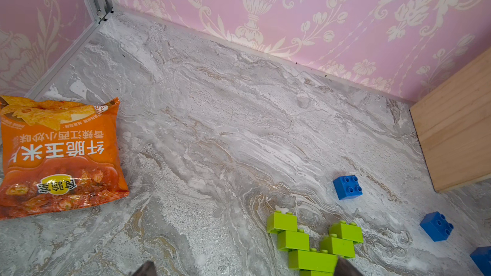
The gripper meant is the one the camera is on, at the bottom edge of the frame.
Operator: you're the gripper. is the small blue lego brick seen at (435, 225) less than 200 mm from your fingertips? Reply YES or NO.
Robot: NO.
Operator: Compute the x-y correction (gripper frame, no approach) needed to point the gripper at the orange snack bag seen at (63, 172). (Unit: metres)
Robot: left by 0.201, down by 0.031
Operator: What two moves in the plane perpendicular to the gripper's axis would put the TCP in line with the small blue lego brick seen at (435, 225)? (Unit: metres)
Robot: right by 0.307, down by 0.160
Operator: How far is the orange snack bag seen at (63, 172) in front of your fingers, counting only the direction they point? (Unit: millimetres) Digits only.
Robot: 129
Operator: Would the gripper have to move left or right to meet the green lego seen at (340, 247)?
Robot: right
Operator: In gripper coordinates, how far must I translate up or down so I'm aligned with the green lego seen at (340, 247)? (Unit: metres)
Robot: down by 0.133
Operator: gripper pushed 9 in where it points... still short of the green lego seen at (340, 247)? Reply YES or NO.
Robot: NO.
